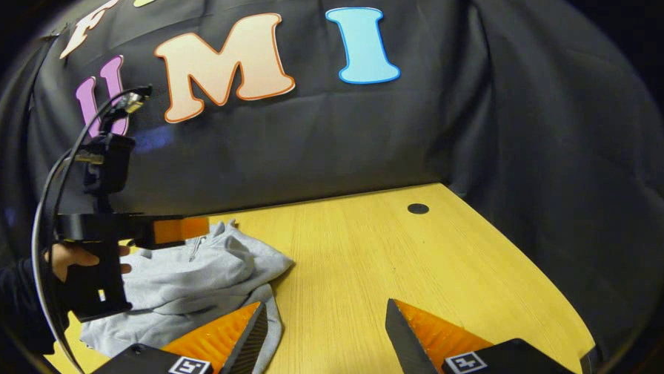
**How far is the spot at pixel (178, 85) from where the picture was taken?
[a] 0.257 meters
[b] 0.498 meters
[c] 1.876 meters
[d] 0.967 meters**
[b]

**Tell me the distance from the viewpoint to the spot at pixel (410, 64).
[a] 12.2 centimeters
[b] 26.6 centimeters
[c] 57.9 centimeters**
[c]

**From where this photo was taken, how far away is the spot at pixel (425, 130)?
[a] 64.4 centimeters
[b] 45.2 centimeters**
[a]

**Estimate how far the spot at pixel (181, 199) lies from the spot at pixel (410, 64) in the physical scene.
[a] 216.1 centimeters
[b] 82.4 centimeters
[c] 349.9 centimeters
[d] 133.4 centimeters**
[b]

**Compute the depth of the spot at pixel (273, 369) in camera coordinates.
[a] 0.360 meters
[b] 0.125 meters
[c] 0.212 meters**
[c]

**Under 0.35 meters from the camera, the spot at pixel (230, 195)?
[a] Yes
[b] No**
[b]

